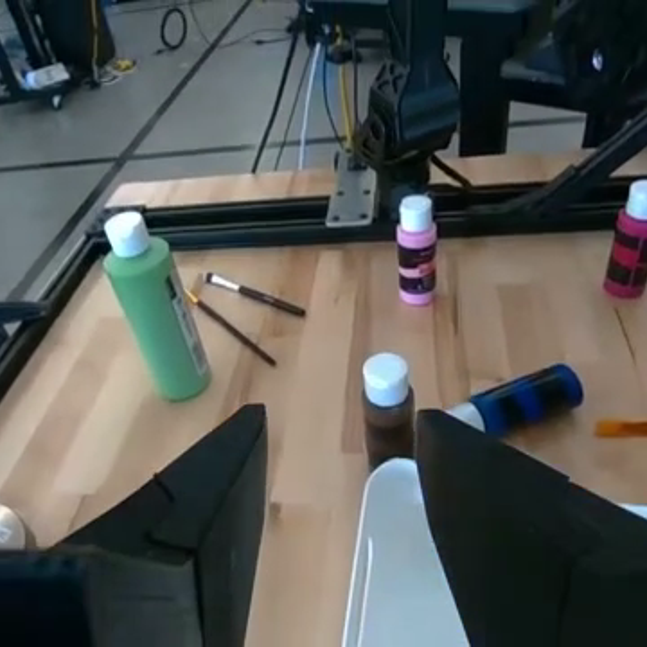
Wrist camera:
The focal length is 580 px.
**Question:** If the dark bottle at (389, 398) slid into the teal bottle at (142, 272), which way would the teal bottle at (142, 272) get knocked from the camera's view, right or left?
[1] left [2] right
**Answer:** 1

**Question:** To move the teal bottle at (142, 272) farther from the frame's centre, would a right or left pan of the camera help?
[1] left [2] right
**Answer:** 2

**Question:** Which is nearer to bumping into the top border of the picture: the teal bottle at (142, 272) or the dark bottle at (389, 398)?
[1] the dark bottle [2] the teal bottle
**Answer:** 2

